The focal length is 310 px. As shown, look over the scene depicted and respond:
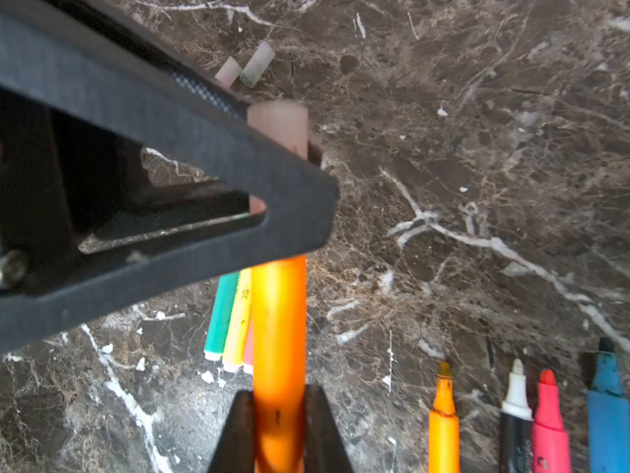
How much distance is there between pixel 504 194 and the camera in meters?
0.215

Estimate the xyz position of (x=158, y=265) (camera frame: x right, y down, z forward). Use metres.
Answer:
(-0.033, 0.006, 0.062)

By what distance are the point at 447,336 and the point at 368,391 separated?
59 mm

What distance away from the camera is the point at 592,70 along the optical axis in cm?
22.1

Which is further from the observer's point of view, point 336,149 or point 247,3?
point 247,3

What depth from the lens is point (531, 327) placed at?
0.197m

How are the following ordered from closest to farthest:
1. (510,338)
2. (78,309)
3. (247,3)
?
(78,309) < (510,338) < (247,3)

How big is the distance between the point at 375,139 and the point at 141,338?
0.243 meters

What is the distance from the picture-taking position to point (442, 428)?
18.3 cm

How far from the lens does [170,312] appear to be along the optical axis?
24.6cm

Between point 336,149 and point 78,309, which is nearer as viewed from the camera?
point 78,309

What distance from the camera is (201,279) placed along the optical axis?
67 mm

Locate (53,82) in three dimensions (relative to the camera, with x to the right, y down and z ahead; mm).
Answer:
(-39, -22, 42)

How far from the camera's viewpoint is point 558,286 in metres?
0.199

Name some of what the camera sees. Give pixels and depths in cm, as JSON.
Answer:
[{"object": "black pen", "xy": [515, 452], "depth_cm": 17.4}, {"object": "orange pen", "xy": [279, 319], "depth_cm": 8.0}]

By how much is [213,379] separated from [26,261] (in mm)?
199

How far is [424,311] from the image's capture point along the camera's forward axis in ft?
0.686

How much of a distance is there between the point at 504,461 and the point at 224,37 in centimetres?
37.1
